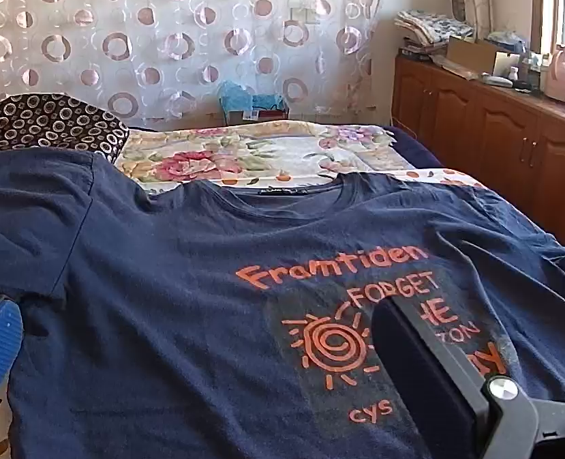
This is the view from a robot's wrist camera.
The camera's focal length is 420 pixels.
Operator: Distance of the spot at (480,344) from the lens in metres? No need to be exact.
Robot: 0.3 m.
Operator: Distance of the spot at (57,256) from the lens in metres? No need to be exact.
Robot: 0.3 m.
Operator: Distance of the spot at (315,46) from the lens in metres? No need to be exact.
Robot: 2.2 m.
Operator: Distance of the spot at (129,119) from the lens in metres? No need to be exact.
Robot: 2.1 m.
